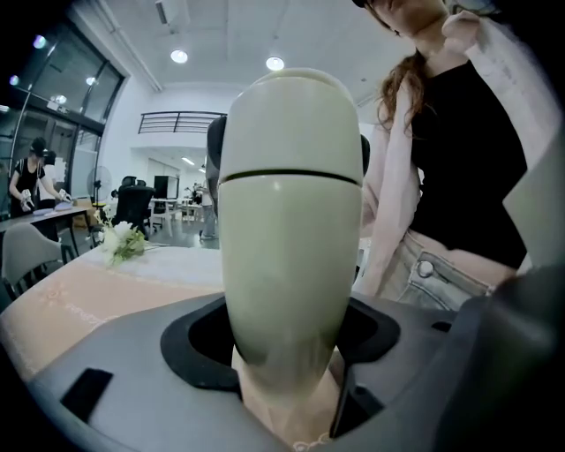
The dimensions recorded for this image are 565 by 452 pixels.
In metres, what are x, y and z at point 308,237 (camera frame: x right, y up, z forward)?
(0.014, -0.006, 0.073)

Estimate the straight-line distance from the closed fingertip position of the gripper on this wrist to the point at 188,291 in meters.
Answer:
0.292

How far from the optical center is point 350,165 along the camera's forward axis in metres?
0.076

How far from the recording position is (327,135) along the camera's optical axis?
0.075m

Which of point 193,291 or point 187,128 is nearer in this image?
point 193,291

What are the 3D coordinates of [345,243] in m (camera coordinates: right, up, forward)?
(0.038, -0.011, 0.076)

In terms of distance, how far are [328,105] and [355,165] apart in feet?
0.153

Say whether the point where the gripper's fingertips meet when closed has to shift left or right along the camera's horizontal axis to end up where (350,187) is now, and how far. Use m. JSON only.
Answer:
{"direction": "right", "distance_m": 0.034}

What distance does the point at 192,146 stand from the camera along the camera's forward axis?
132.74 inches

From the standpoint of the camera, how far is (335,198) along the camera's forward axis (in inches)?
2.86

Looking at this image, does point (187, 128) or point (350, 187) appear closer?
point (350, 187)

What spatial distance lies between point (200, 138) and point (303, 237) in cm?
506.1

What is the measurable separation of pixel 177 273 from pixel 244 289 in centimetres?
34.5

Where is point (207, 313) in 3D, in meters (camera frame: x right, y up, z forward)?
(-0.054, -0.063, 0.077)

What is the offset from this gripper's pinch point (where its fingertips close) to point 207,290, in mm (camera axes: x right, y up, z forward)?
(-192, -105, 173)

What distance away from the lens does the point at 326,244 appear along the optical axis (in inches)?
2.91

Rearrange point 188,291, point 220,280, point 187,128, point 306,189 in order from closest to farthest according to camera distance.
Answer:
point 306,189 < point 188,291 < point 220,280 < point 187,128

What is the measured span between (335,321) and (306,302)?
0.101 ft

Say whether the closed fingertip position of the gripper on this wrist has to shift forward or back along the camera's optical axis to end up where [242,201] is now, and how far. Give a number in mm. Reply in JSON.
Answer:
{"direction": "back", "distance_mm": 27}

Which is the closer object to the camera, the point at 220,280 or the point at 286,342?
the point at 286,342

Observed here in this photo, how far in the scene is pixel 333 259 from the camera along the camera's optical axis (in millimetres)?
75

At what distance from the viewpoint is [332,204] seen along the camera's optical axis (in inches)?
2.86

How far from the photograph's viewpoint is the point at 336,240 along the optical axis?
75 mm

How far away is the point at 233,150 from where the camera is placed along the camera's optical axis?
0.283 feet

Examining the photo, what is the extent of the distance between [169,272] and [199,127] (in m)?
5.124

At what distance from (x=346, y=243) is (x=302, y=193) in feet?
0.131

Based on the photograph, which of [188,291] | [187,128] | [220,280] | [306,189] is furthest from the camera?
[187,128]
